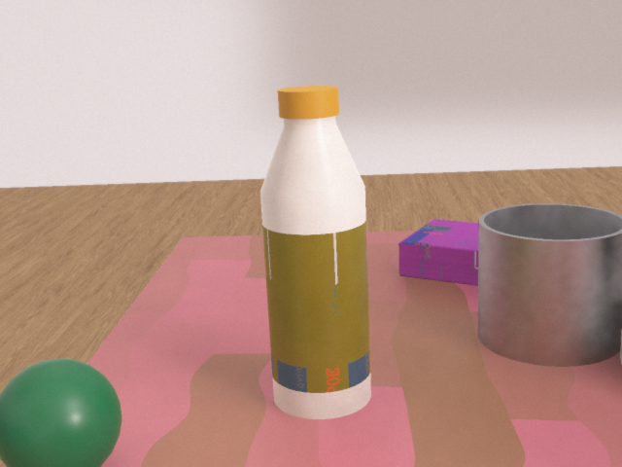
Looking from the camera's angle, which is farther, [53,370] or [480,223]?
[480,223]

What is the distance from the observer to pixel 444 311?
0.55 metres

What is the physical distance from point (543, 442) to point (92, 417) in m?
0.21

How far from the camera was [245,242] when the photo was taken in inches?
28.84

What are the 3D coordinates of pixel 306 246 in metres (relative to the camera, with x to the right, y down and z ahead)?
(-0.002, 0.006, 0.385)

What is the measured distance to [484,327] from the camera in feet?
1.59

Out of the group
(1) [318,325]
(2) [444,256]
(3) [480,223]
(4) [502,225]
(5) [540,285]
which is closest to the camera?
(1) [318,325]

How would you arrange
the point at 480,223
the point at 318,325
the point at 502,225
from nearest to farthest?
the point at 318,325, the point at 480,223, the point at 502,225

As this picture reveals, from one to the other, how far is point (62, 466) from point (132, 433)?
0.07 m

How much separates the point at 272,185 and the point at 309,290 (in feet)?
0.18

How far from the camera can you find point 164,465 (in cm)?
37.5

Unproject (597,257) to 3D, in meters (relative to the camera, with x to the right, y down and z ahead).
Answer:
(0.159, 0.013, 0.439)

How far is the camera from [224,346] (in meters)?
0.51

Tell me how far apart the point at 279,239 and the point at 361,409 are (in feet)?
0.34

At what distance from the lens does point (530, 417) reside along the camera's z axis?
401 millimetres

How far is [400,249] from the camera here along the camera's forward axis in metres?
0.61

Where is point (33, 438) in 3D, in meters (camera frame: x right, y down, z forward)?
(-0.117, 0.086, 0.334)

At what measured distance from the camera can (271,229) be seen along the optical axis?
1.290ft

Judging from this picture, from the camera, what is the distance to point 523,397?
42.2cm

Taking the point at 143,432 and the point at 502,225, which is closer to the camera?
the point at 143,432

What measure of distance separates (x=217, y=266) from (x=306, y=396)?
10.93 inches

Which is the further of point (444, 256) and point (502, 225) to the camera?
point (444, 256)

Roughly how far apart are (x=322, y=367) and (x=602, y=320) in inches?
6.65
